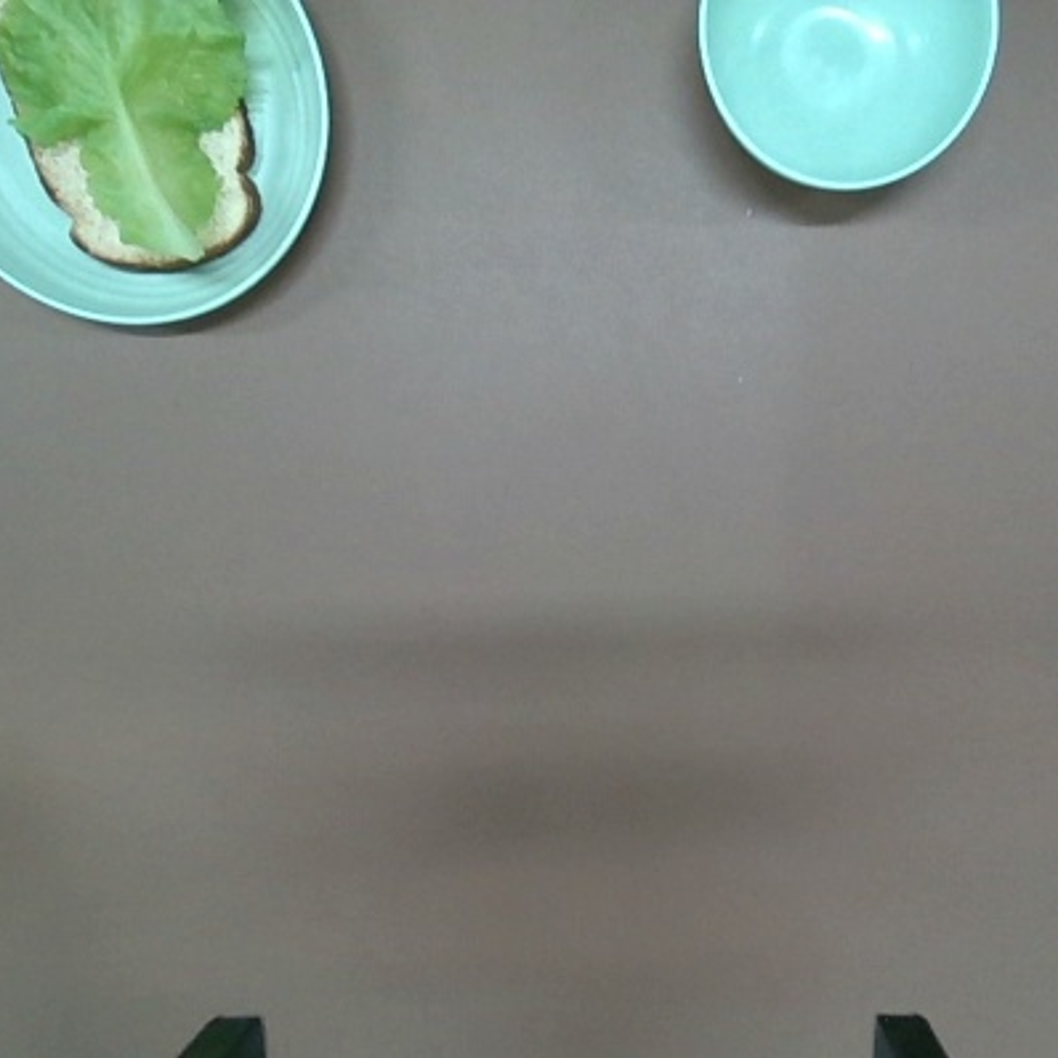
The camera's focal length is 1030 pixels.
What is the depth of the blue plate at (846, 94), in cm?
46.7
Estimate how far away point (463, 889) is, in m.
0.598
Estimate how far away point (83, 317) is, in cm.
50.3
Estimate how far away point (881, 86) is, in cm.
49.6
